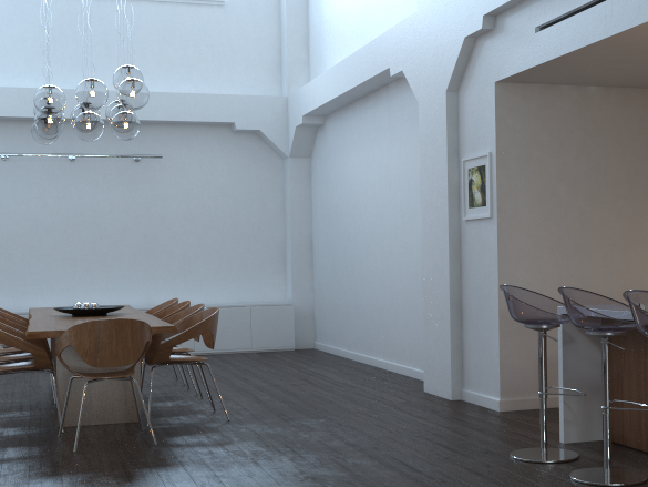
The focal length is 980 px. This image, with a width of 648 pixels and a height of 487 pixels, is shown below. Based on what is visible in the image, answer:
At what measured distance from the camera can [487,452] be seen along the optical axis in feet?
19.3

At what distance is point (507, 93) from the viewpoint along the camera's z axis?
7484mm

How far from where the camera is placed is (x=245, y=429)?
688 centimetres

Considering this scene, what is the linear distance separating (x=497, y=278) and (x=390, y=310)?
9.69 ft

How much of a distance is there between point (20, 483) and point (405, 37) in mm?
5347

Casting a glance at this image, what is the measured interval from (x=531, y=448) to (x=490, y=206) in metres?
2.24

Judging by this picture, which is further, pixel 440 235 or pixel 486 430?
pixel 440 235

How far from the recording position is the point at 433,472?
17.6 feet

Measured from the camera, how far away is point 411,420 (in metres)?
7.08

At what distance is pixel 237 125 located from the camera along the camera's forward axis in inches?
508

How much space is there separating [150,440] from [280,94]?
300 inches

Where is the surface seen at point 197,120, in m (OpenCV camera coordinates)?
(-1.62, -1.58, 12.75)

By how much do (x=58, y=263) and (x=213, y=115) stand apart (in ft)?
8.92

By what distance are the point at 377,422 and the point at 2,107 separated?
7.22 m

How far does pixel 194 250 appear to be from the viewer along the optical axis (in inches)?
512

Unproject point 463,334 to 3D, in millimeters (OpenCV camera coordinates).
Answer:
(1152, 749, 8048)

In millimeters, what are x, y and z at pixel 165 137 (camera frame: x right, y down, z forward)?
(-2060, -1382, 12928)

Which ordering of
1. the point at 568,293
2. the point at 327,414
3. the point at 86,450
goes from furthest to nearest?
1. the point at 327,414
2. the point at 86,450
3. the point at 568,293

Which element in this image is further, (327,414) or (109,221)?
(109,221)

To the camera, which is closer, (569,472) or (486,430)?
(569,472)

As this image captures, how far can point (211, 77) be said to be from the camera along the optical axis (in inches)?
516

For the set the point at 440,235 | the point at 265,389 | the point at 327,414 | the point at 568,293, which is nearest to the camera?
the point at 568,293

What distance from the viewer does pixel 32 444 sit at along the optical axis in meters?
6.52
